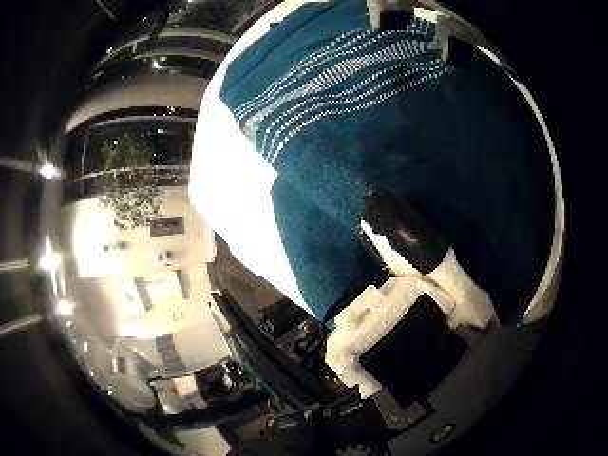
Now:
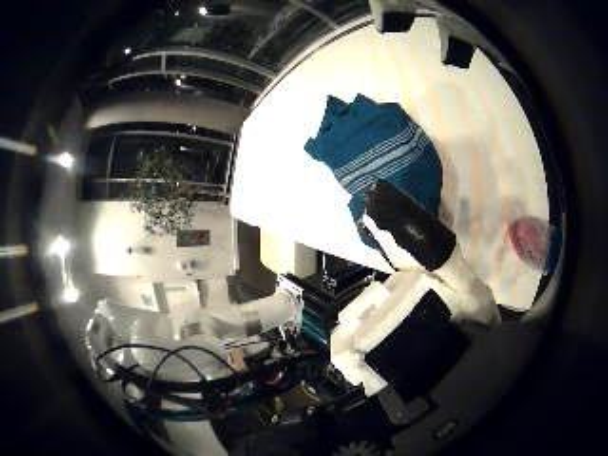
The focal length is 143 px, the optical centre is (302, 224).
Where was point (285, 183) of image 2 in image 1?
[218, 157]
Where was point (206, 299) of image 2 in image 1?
[187, 289]
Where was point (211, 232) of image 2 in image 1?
[184, 219]
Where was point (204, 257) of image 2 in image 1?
[179, 246]
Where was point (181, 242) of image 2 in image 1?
[154, 232]
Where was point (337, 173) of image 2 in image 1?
[238, 115]
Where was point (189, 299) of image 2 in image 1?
[170, 291]
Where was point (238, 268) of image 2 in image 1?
[215, 255]
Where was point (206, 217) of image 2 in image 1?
[178, 203]
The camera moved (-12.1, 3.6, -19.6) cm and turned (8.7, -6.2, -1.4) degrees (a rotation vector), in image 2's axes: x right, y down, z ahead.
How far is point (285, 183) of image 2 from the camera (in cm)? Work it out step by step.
Match in image 1: (218, 157)
Lens distortion: too large to triangulate
Depth ≈ 58.4 cm
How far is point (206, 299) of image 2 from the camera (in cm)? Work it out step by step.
Match in image 1: (187, 289)
Lens distortion: too large to triangulate
Depth ≈ 287.7 cm
